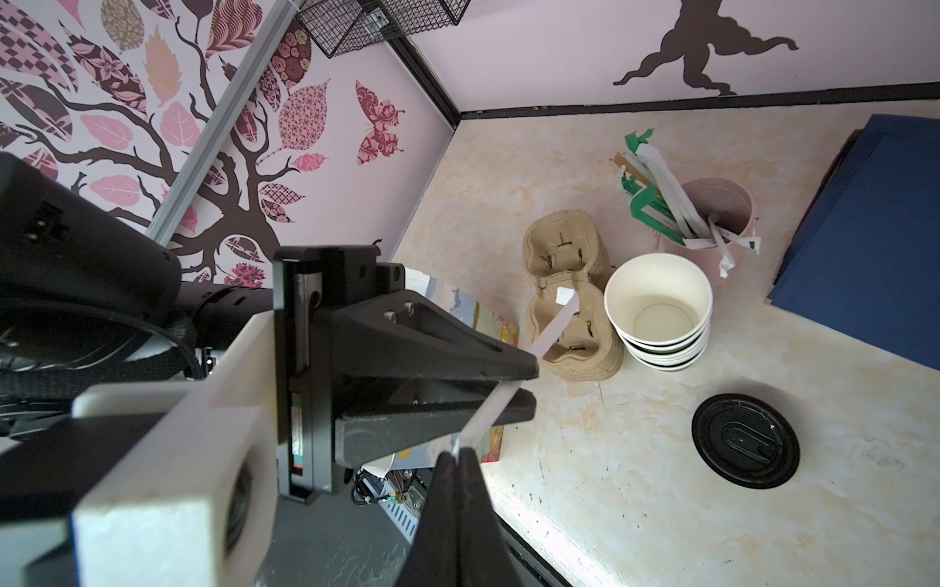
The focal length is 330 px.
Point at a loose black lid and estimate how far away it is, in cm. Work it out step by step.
Position in the image: (745, 441)
Opposite edges: (726, 479), (765, 403)
Apparent size = √((765 - 726)² + (479 - 403)²) = 85 px
Actual size ≈ 8.8 cm
Depth = focal length · actual size / apparent size = 330 · 8.8 / 85 = 34.2 cm
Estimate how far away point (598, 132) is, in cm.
65.6
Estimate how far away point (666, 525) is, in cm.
39.9
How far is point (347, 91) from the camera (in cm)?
75.3
